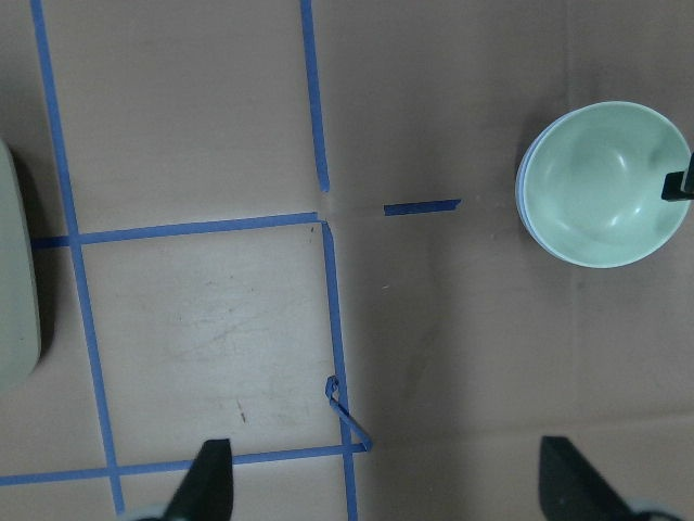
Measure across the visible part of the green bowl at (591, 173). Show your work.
True size ≈ 13.9 cm
Opposite edges: (603, 102), (603, 267)
Apparent size = 267 - 102 = 165 px
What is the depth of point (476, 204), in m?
0.484
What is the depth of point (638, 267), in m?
0.498
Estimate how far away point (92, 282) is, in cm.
48.3
